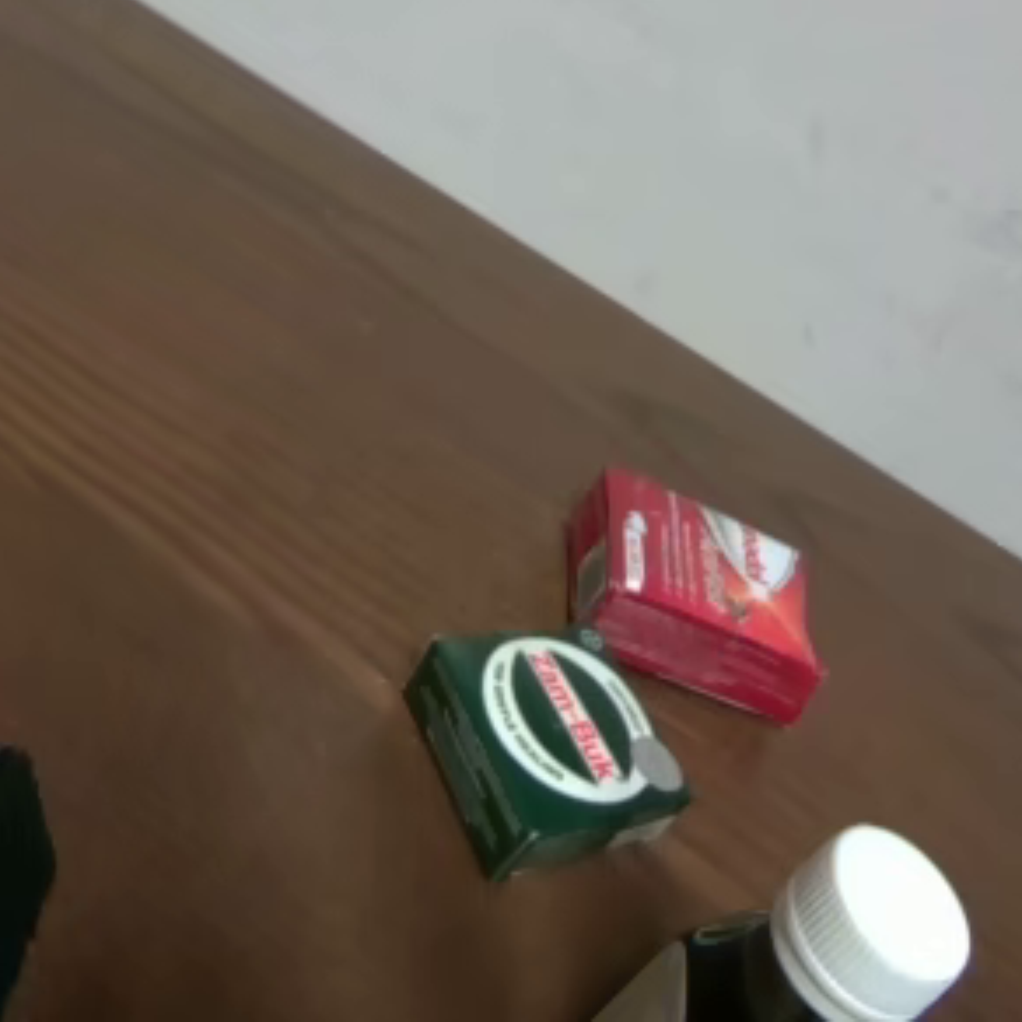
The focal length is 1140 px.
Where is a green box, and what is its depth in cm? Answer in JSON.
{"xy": [561, 771], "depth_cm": 30.1}
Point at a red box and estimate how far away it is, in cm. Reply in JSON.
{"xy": [684, 579], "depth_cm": 38.5}
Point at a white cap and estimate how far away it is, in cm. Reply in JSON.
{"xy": [873, 929], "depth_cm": 19.1}
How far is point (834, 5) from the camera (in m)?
0.550
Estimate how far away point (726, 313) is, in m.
0.626
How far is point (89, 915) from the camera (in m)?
0.241
